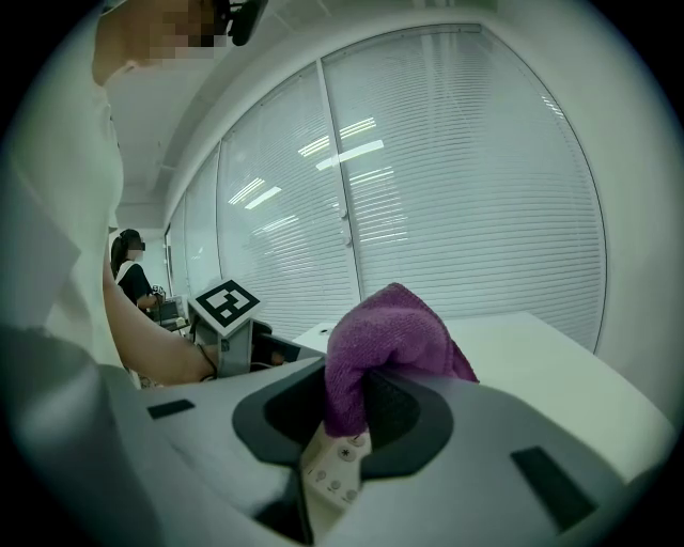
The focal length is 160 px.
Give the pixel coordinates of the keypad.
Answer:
(337,471)

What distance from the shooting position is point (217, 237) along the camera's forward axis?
110.9cm

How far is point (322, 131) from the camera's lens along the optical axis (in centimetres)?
62.0

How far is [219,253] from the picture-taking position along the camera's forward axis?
1116 mm

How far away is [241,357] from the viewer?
0.400ft

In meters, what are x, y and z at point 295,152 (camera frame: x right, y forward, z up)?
(-0.242, 0.697, 0.631)

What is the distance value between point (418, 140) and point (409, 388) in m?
0.73

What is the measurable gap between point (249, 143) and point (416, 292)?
1389mm

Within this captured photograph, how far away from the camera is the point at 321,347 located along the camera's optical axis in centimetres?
47.1

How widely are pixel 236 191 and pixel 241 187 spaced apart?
59 mm

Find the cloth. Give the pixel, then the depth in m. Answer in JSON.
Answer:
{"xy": [390, 343], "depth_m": 0.084}

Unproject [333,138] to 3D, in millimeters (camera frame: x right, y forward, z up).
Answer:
(-38, 593, 609)

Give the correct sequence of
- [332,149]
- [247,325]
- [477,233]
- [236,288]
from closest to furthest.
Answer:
[247,325], [236,288], [477,233], [332,149]

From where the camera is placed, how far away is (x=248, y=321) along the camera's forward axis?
149 mm

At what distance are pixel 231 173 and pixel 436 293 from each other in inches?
59.94

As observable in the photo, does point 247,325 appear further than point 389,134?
No

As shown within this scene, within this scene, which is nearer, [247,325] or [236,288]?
[247,325]

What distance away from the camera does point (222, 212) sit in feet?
3.44

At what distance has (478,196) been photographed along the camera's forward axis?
16.37 inches
